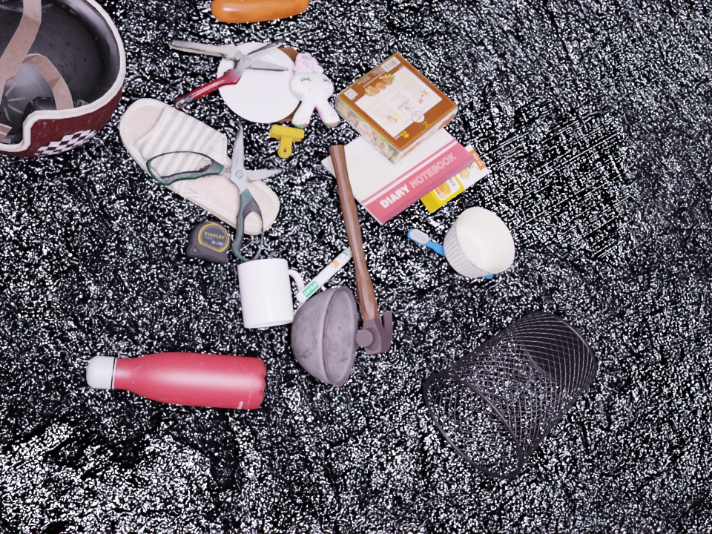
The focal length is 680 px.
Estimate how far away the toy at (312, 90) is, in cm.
107.1
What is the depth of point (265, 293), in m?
0.976
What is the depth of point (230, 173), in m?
0.987
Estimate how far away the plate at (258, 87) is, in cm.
106.4
